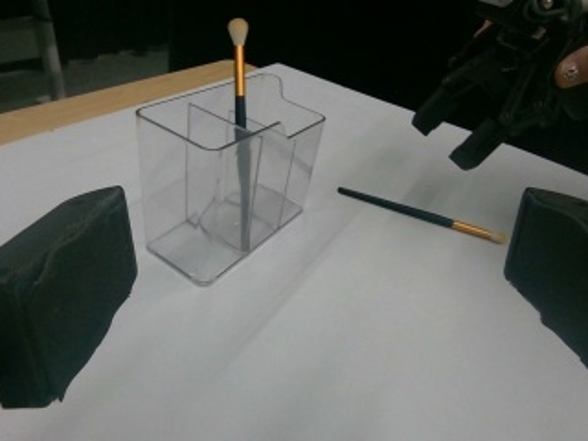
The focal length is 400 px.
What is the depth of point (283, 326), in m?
0.24
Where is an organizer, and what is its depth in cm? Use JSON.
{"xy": [225, 171], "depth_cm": 21.4}
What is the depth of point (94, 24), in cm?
213.2
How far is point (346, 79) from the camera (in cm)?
95.0
